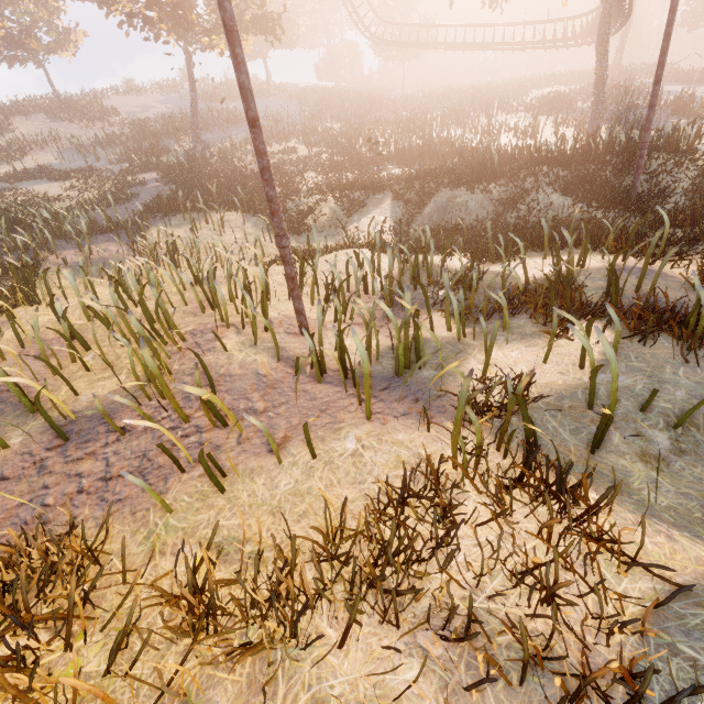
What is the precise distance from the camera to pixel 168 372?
4863 millimetres

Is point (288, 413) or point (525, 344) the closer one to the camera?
point (288, 413)

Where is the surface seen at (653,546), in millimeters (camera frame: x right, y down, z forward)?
(2044, 1314, 2383)

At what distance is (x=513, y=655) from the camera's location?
201 centimetres

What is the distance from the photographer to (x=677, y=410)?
11.6 feet

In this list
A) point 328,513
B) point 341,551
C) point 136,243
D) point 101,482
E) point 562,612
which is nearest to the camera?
point 562,612

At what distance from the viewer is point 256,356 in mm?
4934

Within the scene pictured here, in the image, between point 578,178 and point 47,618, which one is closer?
point 47,618

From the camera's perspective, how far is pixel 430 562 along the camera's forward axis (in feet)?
8.37

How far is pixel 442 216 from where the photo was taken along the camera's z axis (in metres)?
12.0

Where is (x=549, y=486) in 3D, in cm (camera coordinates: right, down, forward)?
(152, 104, 272)

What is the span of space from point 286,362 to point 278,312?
153 cm

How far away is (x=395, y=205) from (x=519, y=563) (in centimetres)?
1303

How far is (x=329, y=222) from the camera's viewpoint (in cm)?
1302

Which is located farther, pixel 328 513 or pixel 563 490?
pixel 328 513

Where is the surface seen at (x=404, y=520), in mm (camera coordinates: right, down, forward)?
(378, 1221, 2545)

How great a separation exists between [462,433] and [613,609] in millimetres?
1833

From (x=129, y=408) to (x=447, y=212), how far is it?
11.1 metres

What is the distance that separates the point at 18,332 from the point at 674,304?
10.2m

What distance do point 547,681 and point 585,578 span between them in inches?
26.5

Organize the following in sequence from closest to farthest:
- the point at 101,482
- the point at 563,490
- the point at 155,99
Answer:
the point at 563,490, the point at 101,482, the point at 155,99

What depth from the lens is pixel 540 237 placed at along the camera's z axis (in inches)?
351

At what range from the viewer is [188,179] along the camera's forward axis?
17.8 meters
